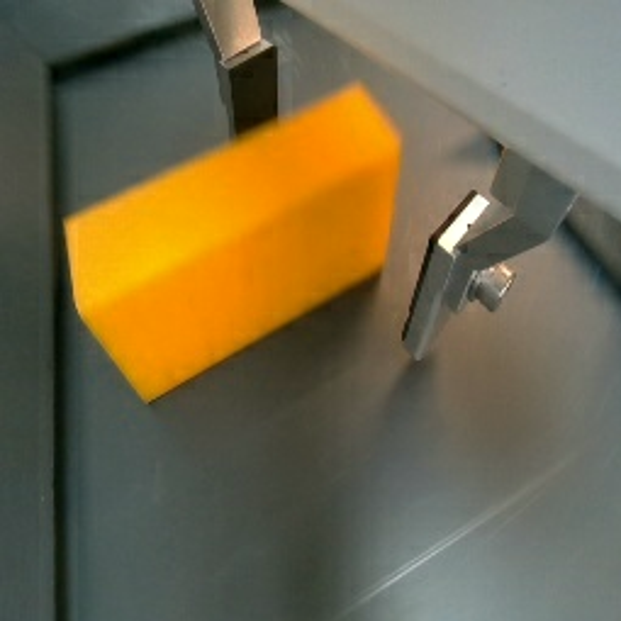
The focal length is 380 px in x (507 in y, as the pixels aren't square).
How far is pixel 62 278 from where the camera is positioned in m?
0.161

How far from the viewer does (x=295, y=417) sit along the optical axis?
0.439 ft

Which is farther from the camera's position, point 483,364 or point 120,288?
point 483,364

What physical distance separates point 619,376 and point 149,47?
10.75 inches

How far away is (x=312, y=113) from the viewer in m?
0.127

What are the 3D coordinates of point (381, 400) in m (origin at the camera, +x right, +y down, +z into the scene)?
(0.025, 0.024, 0.135)

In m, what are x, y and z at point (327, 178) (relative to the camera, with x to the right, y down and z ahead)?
(0.005, -0.030, 0.115)

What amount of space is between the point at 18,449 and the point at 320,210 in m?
0.108

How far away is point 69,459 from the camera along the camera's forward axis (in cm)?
13.0

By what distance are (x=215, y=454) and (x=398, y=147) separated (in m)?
0.097

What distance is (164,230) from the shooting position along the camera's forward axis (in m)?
0.108

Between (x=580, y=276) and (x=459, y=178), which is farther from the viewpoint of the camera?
(x=459, y=178)

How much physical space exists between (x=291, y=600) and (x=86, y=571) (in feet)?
0.209

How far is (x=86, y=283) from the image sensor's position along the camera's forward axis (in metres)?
0.101

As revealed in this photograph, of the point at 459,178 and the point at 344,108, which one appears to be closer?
the point at 344,108

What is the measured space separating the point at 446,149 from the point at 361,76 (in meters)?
0.062

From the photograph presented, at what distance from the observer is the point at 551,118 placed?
2.21 inches

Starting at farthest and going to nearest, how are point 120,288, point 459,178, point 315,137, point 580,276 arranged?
point 459,178 > point 580,276 > point 315,137 > point 120,288

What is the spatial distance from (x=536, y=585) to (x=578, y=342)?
0.070 metres

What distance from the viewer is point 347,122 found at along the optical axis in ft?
0.408

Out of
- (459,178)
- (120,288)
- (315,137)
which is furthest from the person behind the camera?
(459,178)

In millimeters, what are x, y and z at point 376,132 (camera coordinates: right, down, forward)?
(21, -43, 122)

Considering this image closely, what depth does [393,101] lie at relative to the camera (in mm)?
206
